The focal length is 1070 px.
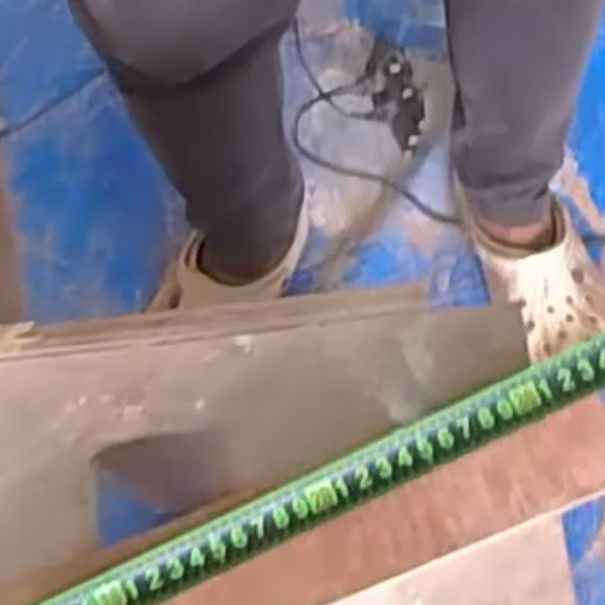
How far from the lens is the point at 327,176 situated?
1187 millimetres

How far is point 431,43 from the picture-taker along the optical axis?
124.3 cm

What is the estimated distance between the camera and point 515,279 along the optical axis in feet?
3.491

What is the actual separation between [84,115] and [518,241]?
514mm

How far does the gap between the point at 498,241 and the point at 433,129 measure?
17.8 centimetres

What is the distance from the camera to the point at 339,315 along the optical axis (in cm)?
52.5

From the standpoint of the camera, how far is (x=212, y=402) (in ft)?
1.667

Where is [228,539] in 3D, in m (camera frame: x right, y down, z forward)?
(-0.032, 0.102, 0.462)

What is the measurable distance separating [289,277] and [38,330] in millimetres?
637

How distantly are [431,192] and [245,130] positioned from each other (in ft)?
1.056

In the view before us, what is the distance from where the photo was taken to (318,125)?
3.933 feet

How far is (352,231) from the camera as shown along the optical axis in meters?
1.168

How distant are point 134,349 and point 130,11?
22.5 centimetres

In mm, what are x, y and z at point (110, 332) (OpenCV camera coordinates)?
(-95, 15, 528)

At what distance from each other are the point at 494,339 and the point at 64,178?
786 millimetres

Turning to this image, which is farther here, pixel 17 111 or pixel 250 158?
pixel 17 111

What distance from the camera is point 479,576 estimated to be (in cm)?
47.6

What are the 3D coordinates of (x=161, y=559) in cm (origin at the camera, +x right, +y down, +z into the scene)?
(-6.0, 11.0, 45.8)

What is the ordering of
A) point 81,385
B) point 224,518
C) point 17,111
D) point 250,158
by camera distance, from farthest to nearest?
point 17,111 → point 250,158 → point 81,385 → point 224,518

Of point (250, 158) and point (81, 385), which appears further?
point (250, 158)

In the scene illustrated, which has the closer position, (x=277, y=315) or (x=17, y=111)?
(x=277, y=315)

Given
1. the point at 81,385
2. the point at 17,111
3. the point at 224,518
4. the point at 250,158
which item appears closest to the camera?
the point at 224,518

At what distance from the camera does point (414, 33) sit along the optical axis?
1.253m
